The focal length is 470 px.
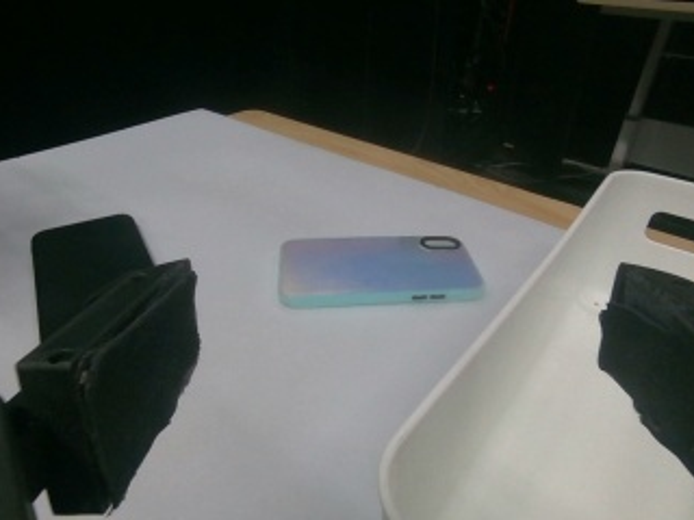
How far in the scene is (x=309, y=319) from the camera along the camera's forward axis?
315 millimetres

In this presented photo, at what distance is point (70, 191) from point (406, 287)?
350 mm

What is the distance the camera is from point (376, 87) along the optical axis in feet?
5.072

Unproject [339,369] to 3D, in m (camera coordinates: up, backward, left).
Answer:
(-0.064, -0.278, 0.004)

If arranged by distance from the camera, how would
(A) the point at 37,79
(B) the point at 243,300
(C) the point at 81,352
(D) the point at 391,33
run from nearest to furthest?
(C) the point at 81,352
(B) the point at 243,300
(A) the point at 37,79
(D) the point at 391,33

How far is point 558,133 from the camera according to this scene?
168.7cm

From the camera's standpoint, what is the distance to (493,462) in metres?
0.227

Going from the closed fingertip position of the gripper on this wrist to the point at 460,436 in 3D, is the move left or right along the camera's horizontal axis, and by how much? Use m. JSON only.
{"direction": "right", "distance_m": 0.035}

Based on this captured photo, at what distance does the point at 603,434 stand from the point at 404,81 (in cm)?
143.5

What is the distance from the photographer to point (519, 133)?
197.2 cm

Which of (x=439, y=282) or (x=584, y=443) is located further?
(x=439, y=282)

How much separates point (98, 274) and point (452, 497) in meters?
0.273

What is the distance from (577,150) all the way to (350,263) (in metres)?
2.000

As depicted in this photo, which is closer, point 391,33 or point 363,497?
point 363,497

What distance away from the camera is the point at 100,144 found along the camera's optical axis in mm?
566

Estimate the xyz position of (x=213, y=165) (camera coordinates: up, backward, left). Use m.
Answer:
(0.104, -0.521, 0.147)

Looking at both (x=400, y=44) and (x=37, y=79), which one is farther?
(x=400, y=44)

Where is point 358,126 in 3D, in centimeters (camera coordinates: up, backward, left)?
(46.4, -163.8, -4.2)

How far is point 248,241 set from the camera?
39.3cm

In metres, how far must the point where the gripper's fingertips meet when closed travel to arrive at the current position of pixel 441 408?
0.059

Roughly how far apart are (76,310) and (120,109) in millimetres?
1067

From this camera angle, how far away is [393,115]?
5.195 ft

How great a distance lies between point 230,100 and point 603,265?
1.402 meters

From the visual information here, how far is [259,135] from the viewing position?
601 mm

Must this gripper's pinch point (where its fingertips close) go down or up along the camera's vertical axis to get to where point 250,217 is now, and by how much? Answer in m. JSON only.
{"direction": "up", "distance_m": 0.044}

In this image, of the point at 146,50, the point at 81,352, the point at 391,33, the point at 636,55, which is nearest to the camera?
the point at 81,352

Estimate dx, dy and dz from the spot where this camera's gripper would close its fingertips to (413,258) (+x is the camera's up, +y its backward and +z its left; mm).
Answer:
(7, -243, -40)
